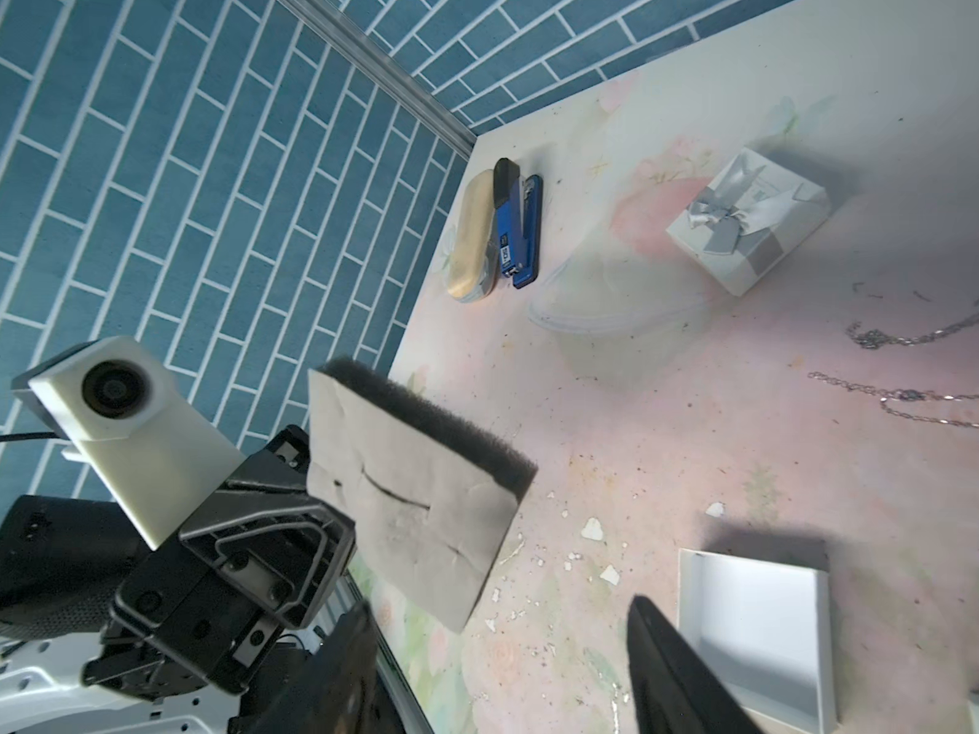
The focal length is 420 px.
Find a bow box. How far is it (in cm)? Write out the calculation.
Position in the image: (753, 215)
Endpoints: (712, 180), (788, 252)
Size in the image = √((788 - 712)² + (252 - 180)²) = 105 px
True size ≈ 7.5 cm
Distance = focal length × true size / size in the image = 420 × 7.5 / 105 = 30.0 cm
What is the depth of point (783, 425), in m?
0.27
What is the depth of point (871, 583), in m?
0.22
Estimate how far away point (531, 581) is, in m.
0.38
